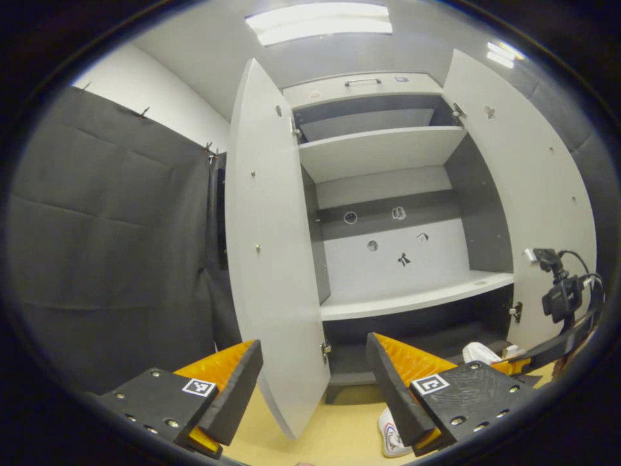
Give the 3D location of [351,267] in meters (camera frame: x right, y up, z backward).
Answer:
(0.128, -0.122, -0.625)

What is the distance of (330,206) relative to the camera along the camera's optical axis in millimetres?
669

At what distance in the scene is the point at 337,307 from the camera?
45.0cm

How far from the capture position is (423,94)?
1.363 ft

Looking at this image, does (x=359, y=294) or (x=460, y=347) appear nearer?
(x=460, y=347)

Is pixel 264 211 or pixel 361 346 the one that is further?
pixel 361 346

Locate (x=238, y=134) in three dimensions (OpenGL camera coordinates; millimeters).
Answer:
(-85, 131, -208)

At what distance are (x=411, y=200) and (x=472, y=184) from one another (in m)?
0.219

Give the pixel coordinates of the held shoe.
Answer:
[480,353]

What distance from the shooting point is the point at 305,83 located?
1.797 ft

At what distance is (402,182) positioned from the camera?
629 millimetres

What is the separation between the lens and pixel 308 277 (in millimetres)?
372

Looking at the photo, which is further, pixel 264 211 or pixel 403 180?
pixel 403 180

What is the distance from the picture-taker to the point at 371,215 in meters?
0.633

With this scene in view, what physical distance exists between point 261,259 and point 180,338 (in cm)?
83.5

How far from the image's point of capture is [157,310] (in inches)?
26.03

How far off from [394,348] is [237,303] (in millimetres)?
134

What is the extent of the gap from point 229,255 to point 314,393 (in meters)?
0.308
